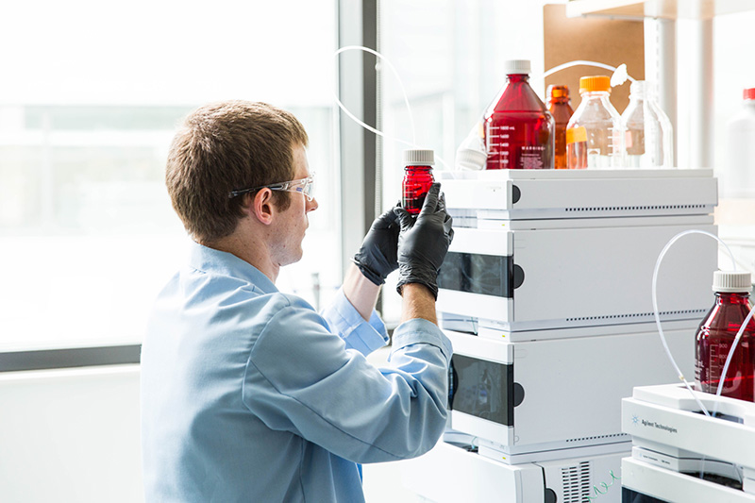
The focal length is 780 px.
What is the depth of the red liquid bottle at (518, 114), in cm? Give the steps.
Endpoints: (520, 59), (519, 169)
Actual span ≈ 19.0 cm
Span in pixels = √((520 - 519)² + (169 - 59)²) = 110 px
Distance = focal length · actual span / span in pixels = 780 · 19.0 / 110 = 134.7 cm
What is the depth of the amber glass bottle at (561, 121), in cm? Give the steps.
Endpoints: (557, 85), (567, 168)
Actual span ≈ 15.9 cm
Span in pixels = √((567 - 557)² + (168 - 85)²) = 84 px
Distance = focal length · actual span / span in pixels = 780 · 15.9 / 84 = 147.6 cm
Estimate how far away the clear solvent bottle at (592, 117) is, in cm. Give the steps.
Endpoints: (595, 75), (595, 168)
Actual span ≈ 17.3 cm
Span in pixels = 168 - 75 = 93 px
Distance = focal length · actual span / span in pixels = 780 · 17.3 / 93 = 145.1 cm
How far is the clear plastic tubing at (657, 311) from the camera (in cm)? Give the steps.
Endpoints: (720, 238), (690, 396)
Actual span ≈ 19.9 cm
Span in pixels = √((720 - 690)² + (396 - 238)²) = 161 px
Distance = focal length · actual span / span in pixels = 780 · 19.9 / 161 = 96.4 cm
